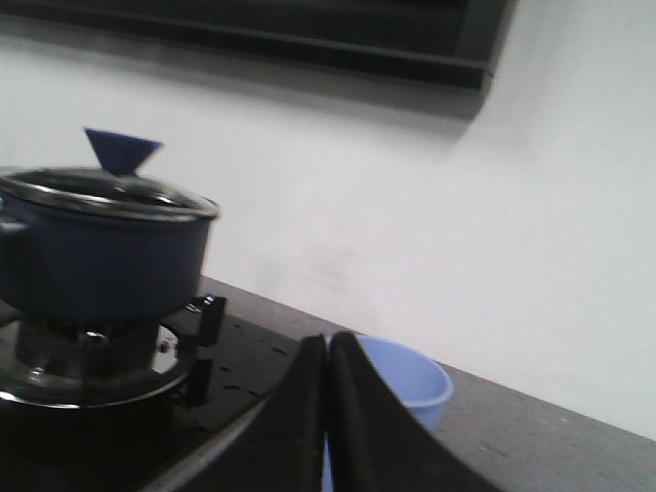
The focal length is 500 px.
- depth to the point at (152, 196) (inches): 16.8
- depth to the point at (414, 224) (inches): 23.0
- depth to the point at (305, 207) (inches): 25.2
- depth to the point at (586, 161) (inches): 20.1
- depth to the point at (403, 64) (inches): 20.0
